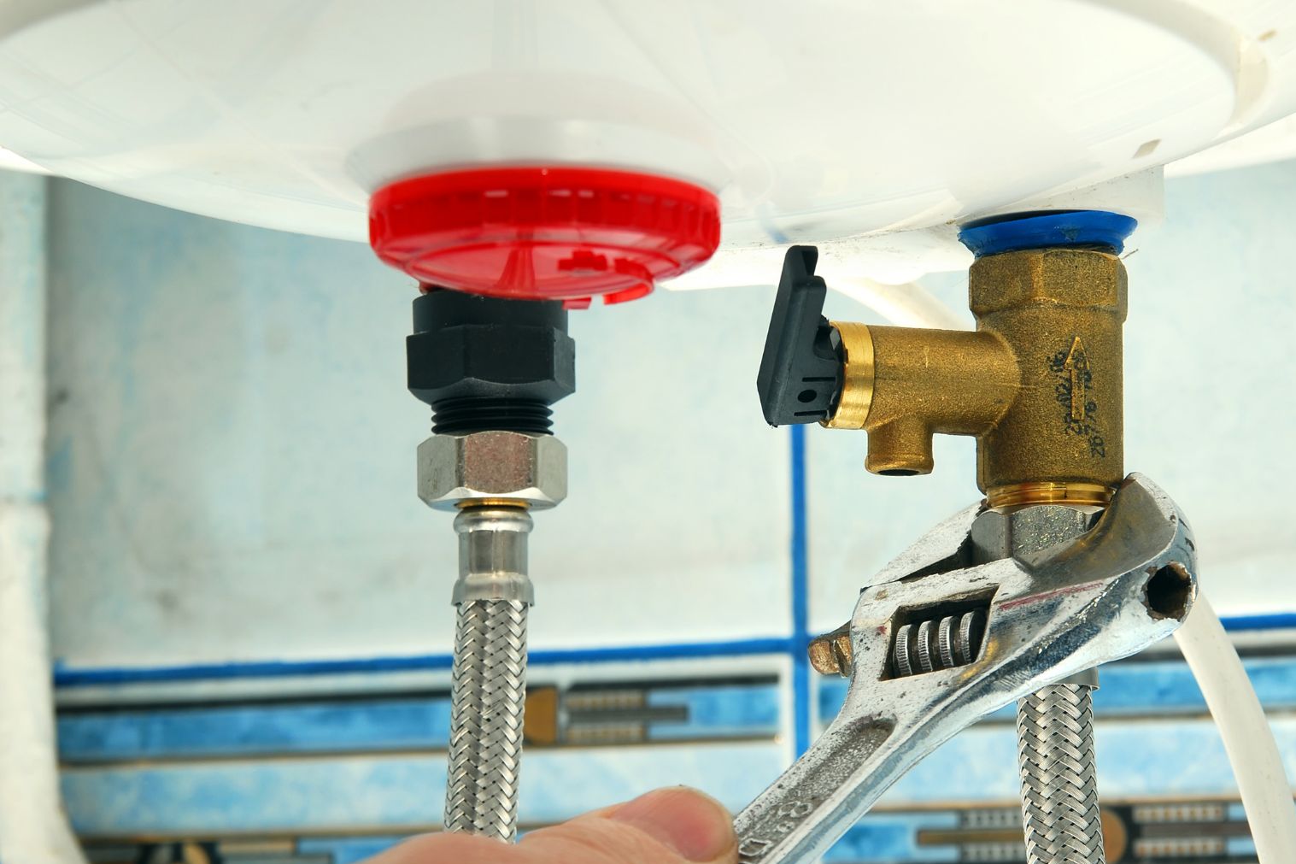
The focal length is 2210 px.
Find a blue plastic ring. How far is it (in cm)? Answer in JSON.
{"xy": [1048, 232], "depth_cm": 40.6}
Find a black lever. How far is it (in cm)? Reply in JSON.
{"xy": [800, 349], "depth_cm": 38.5}
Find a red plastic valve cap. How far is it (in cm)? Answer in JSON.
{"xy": [545, 232], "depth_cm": 33.8}
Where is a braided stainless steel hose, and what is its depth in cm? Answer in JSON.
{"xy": [488, 671], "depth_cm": 43.5}
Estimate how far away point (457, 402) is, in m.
0.44
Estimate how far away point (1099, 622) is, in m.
0.37
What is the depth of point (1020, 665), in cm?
37.3
